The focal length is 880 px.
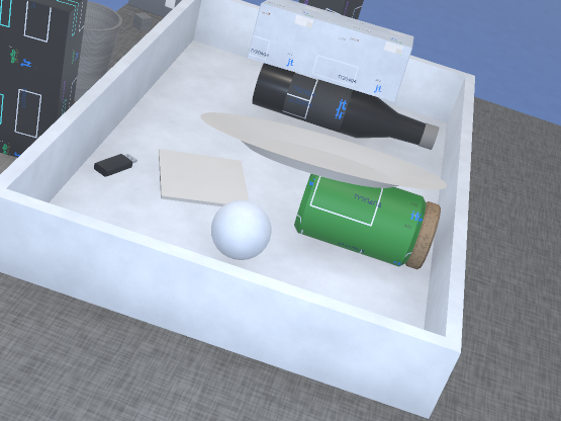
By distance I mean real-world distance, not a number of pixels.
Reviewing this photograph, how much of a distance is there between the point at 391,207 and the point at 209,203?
187 millimetres

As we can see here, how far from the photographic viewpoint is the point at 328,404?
708mm

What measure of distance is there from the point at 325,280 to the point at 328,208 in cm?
6.9

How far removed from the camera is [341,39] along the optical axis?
3.430ft

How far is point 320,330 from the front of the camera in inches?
27.60

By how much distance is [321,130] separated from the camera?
110.5cm

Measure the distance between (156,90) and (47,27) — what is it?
0.911 ft

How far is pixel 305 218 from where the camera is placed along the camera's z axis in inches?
33.74

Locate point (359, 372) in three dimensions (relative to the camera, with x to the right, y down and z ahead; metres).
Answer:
(0.064, 0.132, 0.714)

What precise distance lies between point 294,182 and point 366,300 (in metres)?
0.199

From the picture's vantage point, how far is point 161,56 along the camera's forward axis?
3.555 ft

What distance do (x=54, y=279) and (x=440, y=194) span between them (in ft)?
1.592

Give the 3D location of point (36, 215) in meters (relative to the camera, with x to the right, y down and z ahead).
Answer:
(-0.195, 0.004, 0.703)

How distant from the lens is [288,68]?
106.7 centimetres

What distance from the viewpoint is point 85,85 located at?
1.003 meters

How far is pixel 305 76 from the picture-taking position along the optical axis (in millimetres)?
1082

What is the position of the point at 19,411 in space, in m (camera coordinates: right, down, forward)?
(-0.186, 0.143, 0.624)
